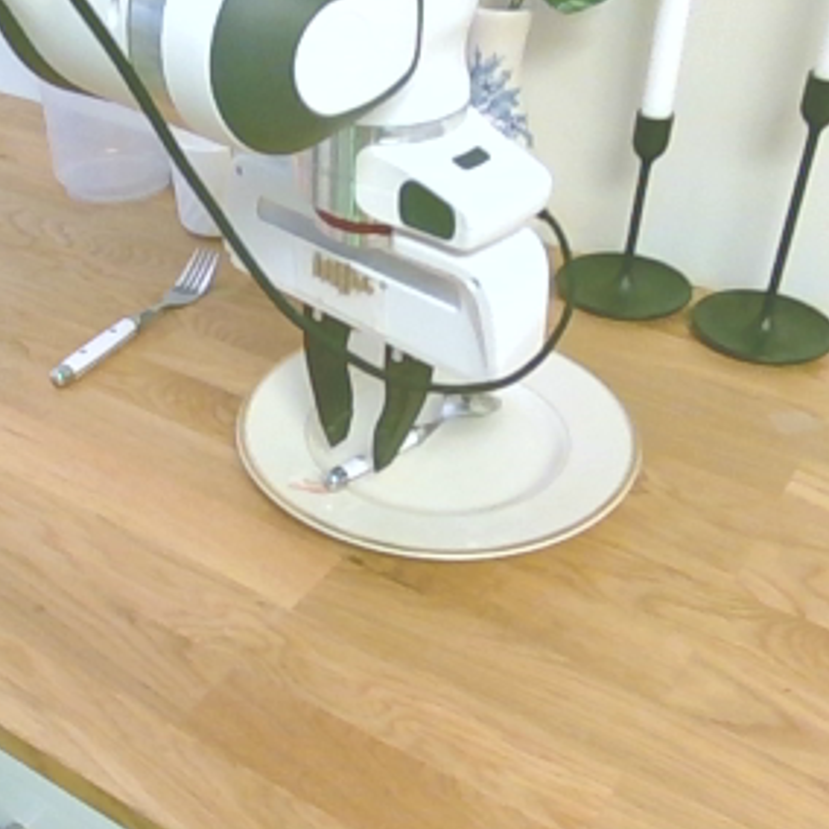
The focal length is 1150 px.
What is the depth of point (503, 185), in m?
0.518
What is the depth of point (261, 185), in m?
0.611
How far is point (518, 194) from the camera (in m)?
0.518
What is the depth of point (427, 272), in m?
0.559
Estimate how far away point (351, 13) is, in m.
0.429
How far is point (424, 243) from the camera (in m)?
0.534
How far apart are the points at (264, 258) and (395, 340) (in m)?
0.097
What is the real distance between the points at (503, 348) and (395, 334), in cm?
7.0
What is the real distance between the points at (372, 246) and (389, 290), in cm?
2.4
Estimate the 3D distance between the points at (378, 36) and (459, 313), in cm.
14.9
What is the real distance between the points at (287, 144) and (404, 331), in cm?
15.5
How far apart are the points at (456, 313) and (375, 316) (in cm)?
5.6
